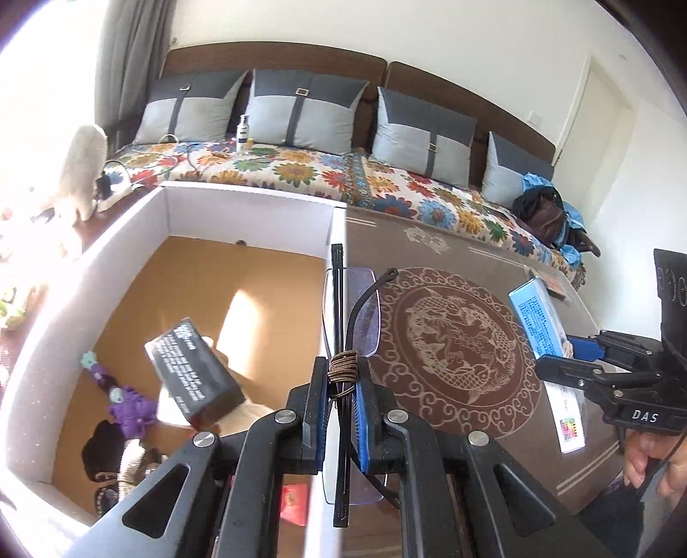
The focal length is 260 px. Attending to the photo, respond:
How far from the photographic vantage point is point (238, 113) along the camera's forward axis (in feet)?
3.417

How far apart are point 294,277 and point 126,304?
256 millimetres

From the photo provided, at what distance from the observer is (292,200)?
0.365 meters

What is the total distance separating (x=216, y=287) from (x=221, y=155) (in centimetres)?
83.5

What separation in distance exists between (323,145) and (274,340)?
107.4cm

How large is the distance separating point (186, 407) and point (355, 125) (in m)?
1.378

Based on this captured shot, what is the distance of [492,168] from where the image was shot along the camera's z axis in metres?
1.205

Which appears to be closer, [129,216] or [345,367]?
[345,367]

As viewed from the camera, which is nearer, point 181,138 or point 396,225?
point 396,225

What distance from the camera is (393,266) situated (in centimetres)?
47.2

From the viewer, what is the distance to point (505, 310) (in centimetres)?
46.4

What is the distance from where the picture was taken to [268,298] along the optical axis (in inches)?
13.84

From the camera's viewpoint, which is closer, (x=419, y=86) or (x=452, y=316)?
(x=452, y=316)

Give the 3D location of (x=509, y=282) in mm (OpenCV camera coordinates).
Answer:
(424, -38, 547)

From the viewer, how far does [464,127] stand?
1.092m

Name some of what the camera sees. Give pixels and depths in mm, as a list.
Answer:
- floral cover (301,171): 869 mm
- black carton (193,369): 203 mm
- open cardboard box (240,205): 368 mm
- table (493,257): 612 mm
- dark bag (541,210): 1076 mm
- red packet (294,502): 177 mm

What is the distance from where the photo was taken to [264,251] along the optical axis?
16.35 inches

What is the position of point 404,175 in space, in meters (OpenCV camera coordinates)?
(0.312, -0.566, 1.101)
